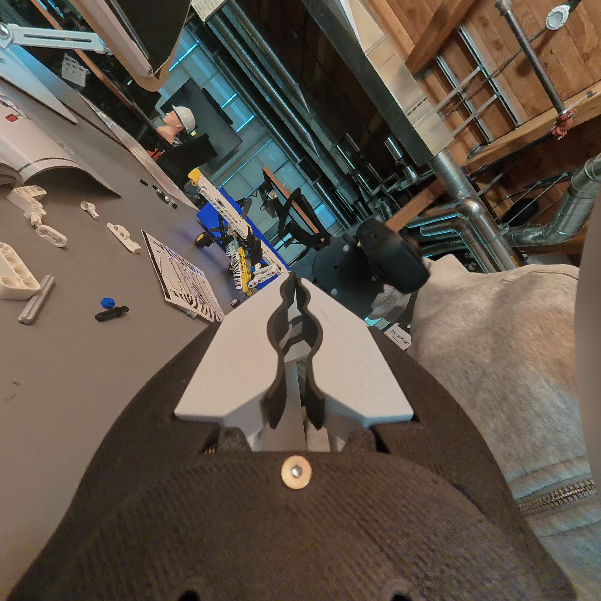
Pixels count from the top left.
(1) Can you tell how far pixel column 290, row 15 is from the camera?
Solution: 11.8 feet
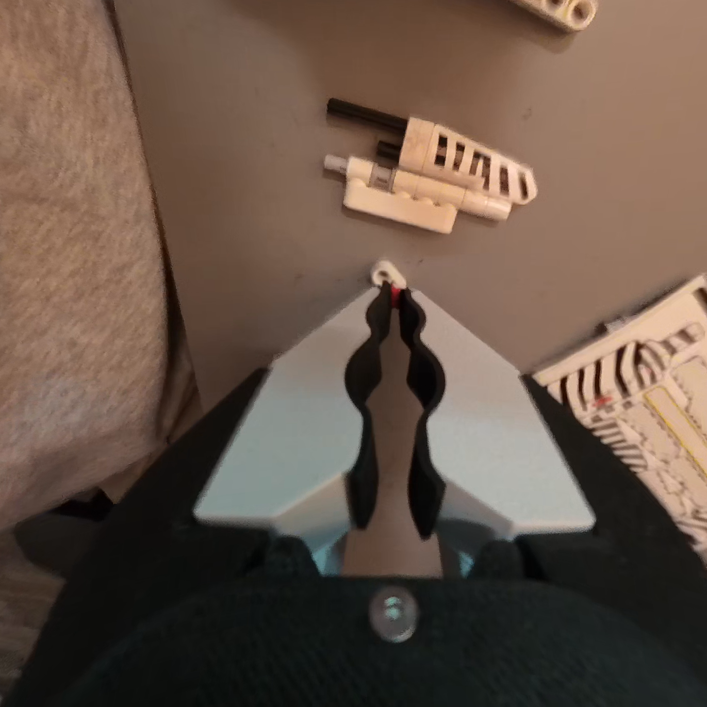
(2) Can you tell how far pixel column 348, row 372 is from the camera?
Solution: 0.3 feet
